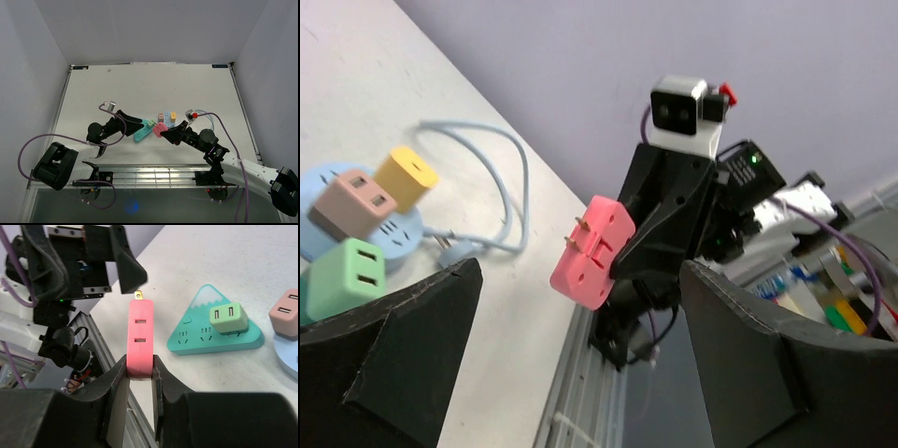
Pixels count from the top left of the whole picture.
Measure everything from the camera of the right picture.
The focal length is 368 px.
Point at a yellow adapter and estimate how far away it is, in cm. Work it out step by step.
Location: (405, 178)
Edge pixels: (386, 159), (421, 197)
Apparent size = √((421 - 386)² + (197 - 159)²) = 52 px
Real size ≈ 4.2 cm
Distance = focal length × real size / apparent size = 368 × 4.2 / 52 = 29.7 cm
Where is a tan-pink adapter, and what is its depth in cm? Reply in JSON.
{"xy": [353, 206], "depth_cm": 25.0}
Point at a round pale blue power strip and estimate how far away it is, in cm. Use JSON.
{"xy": [405, 234], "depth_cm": 32.1}
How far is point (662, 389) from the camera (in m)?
0.563
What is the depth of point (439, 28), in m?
0.702
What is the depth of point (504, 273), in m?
0.438
